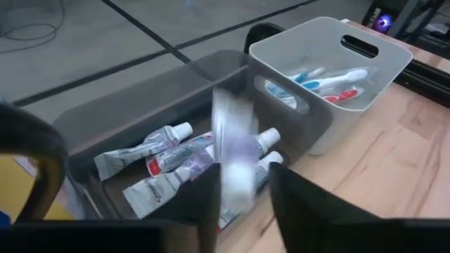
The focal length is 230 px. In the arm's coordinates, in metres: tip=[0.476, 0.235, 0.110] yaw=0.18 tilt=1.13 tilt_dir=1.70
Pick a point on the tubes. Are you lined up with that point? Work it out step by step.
Tubes: at (165, 158)
Spot straight below the gripper: (240, 195)
Gap right in the picture ≈ -0.060 m
Gap up in the picture ≈ 0.068 m
Picture right, in the arm's axes = (cos(yaw), sin(yaw)) = (cos(0.18), sin(0.18)) = (0.984, 0.179)
Picture up, in the arm's axes = (-sin(yaw), cos(yaw)) = (-0.179, 0.984)
Move = gap right · picture right + gap up · picture up = -0.060 · (0.984, 0.179) + 0.068 · (-0.179, 0.984) = (-0.071, 0.056) m
Target = tip + move = (0.476, 0.235) + (-0.071, 0.056) = (0.405, 0.291) m
Length of the move = √((-0.071)² + 0.056²) = 0.090 m
Lined up (within 0.02 m)? 0.090 ≥ 0.02, so no
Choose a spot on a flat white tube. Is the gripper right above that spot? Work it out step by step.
Flat white tube: at (234, 152)
Spot straight below the gripper: (240, 195)
Gap right in the picture ≈ -0.003 m
Gap up in the picture ≈ 0.027 m
Picture right, in the arm's axes = (cos(yaw), sin(yaw)) = (cos(0.18), sin(0.18)) = (0.984, 0.179)
Picture up, in the arm's axes = (-sin(yaw), cos(yaw)) = (-0.179, 0.984)
Move = gap right · picture right + gap up · picture up = -0.003 · (0.984, 0.179) + 0.027 · (-0.179, 0.984) = (-0.008, 0.026) m
Target = tip + move = (0.476, 0.235) + (-0.008, 0.026) = (0.468, 0.261) m
Length of the move = √((-0.008)² + 0.026²) = 0.027 m
Lined up (within 0.02 m)? 0.027 ≥ 0.02, so no
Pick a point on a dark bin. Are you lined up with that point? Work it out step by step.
Dark bin: at (133, 112)
Spot straight below the gripper: (240, 195)
Gap right in the picture ≈ -0.101 m
Gap up in the picture ≈ 0.118 m
Picture right, in the arm's axes = (cos(yaw), sin(yaw)) = (cos(0.18), sin(0.18)) = (0.984, 0.179)
Picture up, in the arm's axes = (-sin(yaw), cos(yaw)) = (-0.179, 0.984)
Move = gap right · picture right + gap up · picture up = -0.101 · (0.984, 0.179) + 0.118 · (-0.179, 0.984) = (-0.121, 0.098) m
Target = tip + move = (0.476, 0.235) + (-0.121, 0.098) = (0.355, 0.333) m
Length of the move = √((-0.121)² + 0.098²) = 0.156 m
Lined up (within 0.02 m)? 0.156 ≥ 0.02, so no
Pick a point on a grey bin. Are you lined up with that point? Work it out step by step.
Grey bin: at (383, 70)
Spot straight below the gripper: (240, 195)
Gap right in the picture ≈ 0.209 m
Gap up in the picture ≈ 0.207 m
Picture right, in the arm's axes = (cos(yaw), sin(yaw)) = (cos(0.18), sin(0.18)) = (0.984, 0.179)
Picture up, in the arm's axes = (-sin(yaw), cos(yaw)) = (-0.179, 0.984)
Move = gap right · picture right + gap up · picture up = 0.209 · (0.984, 0.179) + 0.207 · (-0.179, 0.984) = (0.169, 0.241) m
Target = tip + move = (0.476, 0.235) + (0.169, 0.241) = (0.645, 0.476) m
Length of the move = √(0.169² + 0.241²) = 0.294 m
Lined up (within 0.02 m)? 0.294 ≥ 0.02, so no
